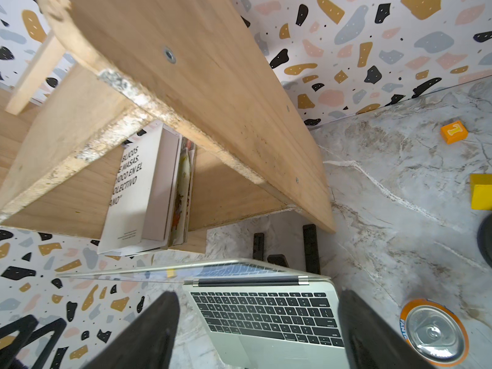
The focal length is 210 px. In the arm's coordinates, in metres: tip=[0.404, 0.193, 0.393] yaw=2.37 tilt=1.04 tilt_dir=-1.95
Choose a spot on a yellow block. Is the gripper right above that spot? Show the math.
Yellow block: at (486, 186)
Spot straight below the gripper: (373, 297)
Error right in the picture ≈ 0.195 m
Error up in the picture ≈ 0.147 m
Picture right, in the arm's axes = (cos(yaw), sin(yaw)) = (cos(2.37), sin(2.37)) = (-0.717, 0.697)
Picture up, in the arm's axes = (-sin(yaw), cos(yaw)) = (-0.697, -0.717)
Move = error right · picture right + error up · picture up = 0.195 · (-0.717, 0.697) + 0.147 · (-0.697, -0.717) = (-0.242, 0.031) m
Goal = tip + move = (0.404, 0.193) + (-0.242, 0.031) = (0.162, 0.224) m
Distance to move = √((-0.242)² + 0.031²) = 0.244 m
Lined up (within 0.02 m)? 0.244 ≥ 0.02, so no
